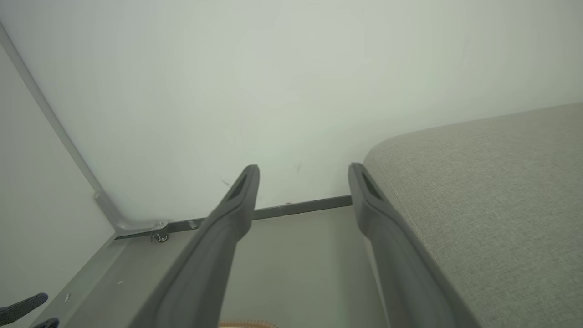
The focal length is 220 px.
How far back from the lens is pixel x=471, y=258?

Its depth is about 9.0 in.

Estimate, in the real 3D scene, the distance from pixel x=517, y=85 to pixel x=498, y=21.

Close to 8.0 in.

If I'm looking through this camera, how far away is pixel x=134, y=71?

Estimated at 25.6 in.

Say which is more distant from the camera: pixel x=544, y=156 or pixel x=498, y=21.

Pixel x=498, y=21, it's more distant.

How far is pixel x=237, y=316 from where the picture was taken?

It's about 23.4 in away.

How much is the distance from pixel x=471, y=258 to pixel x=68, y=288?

41.4 in or so.

